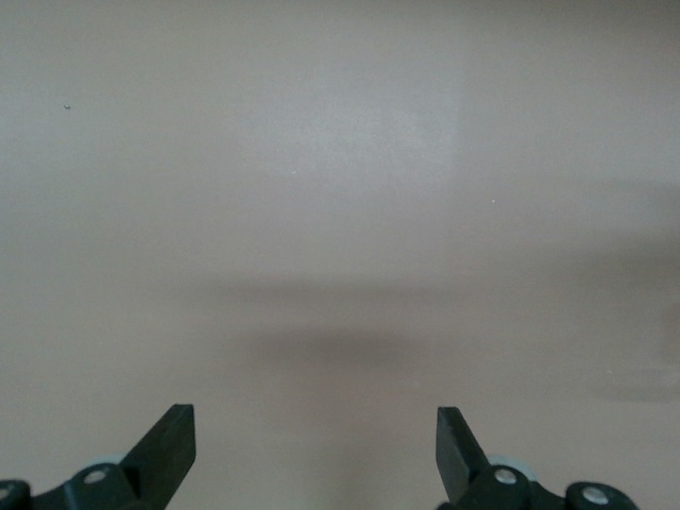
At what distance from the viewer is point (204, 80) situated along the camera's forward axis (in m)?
0.54

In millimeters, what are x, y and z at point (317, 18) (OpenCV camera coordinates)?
(-34, -313, 531)

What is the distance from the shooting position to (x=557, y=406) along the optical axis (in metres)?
0.60

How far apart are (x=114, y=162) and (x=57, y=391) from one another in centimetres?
34.7

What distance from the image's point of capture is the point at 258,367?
59.6 centimetres

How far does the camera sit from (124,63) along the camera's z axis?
53.9cm

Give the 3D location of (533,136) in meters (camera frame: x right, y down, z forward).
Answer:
(0.256, -0.166, 0.551)

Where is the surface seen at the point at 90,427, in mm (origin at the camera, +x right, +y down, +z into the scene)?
(-376, 250, 608)

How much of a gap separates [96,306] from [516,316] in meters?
0.60

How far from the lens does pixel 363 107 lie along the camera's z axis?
546 millimetres

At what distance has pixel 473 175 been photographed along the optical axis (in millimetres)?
558

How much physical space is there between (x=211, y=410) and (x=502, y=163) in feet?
1.78

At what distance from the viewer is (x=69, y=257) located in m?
0.57

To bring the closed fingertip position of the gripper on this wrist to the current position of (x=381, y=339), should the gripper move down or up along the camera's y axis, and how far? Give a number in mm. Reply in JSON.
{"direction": "down", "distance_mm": 52}

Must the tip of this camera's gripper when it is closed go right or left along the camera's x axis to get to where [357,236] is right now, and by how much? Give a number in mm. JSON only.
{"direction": "right", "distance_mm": 30}

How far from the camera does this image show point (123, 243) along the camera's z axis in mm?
572

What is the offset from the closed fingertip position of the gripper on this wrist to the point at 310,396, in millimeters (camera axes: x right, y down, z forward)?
(-37, 139, 437)

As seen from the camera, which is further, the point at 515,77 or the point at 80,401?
the point at 80,401

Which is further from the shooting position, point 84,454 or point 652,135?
point 84,454

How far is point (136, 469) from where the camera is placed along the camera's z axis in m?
0.12

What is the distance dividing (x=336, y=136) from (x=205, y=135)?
17.6cm

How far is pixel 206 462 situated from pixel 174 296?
10.13 inches

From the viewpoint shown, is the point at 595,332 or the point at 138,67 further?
the point at 595,332

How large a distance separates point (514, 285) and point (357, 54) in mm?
380

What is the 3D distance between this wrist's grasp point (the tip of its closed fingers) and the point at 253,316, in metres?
0.44
